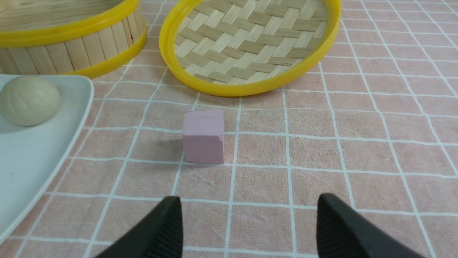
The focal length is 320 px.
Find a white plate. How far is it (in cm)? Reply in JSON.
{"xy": [35, 146], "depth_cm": 29.8}
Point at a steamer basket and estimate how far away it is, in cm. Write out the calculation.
Pixel: (250, 44)
Opposite edges: (160, 48), (330, 48)
Apparent size = 330 − 160 = 170 px
Physical size ≈ 21.0 cm
Depth = focal length × physical size ÷ apparent size = 320 × 21.0 ÷ 170 = 39.5 cm
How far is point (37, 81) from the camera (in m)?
0.311
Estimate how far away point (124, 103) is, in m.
0.350
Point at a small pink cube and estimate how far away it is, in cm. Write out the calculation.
Pixel: (204, 121)
Opposite edges: (203, 110), (203, 163)
Apparent size = 163 − 110 = 53 px
Physical size ≈ 4.7 cm
Depth = focal length × physical size ÷ apparent size = 320 × 4.7 ÷ 53 = 28.4 cm
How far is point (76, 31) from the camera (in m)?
0.353
